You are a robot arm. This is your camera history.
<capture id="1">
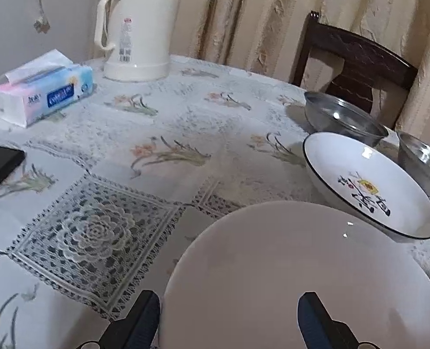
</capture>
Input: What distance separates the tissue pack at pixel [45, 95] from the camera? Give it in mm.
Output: 286 mm
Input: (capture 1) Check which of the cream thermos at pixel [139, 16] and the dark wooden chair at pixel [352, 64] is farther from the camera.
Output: the dark wooden chair
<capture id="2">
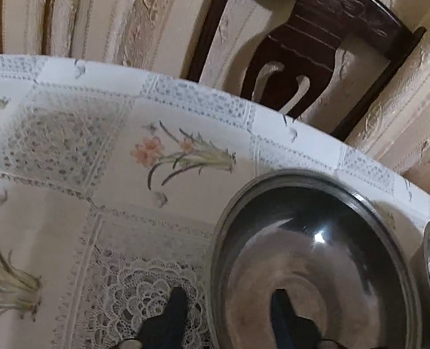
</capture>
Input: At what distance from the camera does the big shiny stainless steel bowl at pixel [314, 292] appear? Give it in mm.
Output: 155 mm
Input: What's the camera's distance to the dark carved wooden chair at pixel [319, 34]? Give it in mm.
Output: 431 mm
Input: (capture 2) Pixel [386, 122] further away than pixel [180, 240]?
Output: yes
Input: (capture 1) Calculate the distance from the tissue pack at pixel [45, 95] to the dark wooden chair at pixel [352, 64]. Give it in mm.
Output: 803 mm
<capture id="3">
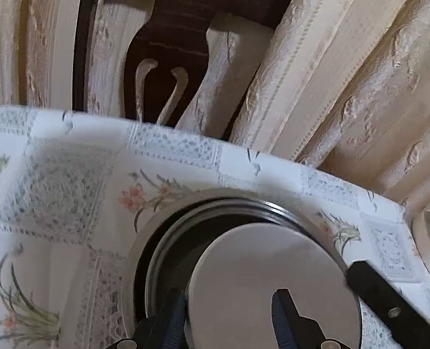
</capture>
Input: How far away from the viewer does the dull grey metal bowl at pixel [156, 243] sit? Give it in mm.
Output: 150 mm
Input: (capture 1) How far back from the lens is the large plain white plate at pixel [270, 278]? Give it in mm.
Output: 146 mm
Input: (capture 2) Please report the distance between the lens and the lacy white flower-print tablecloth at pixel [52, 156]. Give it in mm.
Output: 159 mm
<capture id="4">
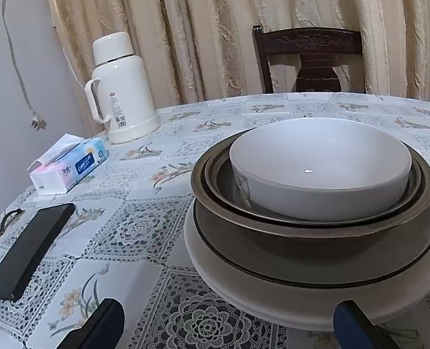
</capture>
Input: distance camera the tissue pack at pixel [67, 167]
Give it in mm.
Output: 400 mm
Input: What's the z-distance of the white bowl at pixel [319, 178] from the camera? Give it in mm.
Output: 182 mm
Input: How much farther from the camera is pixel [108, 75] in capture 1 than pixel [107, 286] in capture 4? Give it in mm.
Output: 242 mm
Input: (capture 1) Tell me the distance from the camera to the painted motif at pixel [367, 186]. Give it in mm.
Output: 292 mm
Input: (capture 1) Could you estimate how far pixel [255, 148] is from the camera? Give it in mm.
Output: 314 mm
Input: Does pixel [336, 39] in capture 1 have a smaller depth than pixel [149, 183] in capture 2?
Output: no
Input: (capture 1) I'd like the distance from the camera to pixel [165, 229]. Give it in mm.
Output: 187 mm
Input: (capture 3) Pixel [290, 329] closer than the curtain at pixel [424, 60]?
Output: yes
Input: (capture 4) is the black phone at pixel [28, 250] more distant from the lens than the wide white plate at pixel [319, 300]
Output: yes
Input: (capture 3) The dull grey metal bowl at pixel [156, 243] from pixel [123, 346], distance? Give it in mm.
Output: 83 mm
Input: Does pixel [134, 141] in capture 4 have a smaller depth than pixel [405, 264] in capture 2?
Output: no
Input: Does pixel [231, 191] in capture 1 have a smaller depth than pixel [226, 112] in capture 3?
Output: yes
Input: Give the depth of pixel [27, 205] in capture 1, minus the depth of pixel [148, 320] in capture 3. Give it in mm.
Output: 95 mm
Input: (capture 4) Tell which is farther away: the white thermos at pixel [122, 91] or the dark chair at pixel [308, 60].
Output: the dark chair
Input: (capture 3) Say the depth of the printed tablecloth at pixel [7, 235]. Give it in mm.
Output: 161 mm
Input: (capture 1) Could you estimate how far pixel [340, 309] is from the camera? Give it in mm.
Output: 146 mm
